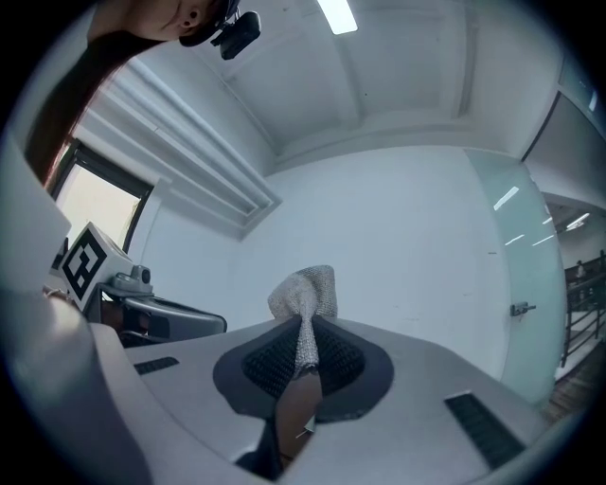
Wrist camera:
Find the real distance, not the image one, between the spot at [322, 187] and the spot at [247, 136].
1.49 m
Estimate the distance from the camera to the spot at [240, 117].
1.64 m
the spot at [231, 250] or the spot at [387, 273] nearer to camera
the spot at [387, 273]
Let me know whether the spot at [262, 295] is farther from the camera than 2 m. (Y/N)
N
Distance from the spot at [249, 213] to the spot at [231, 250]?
0.54 m
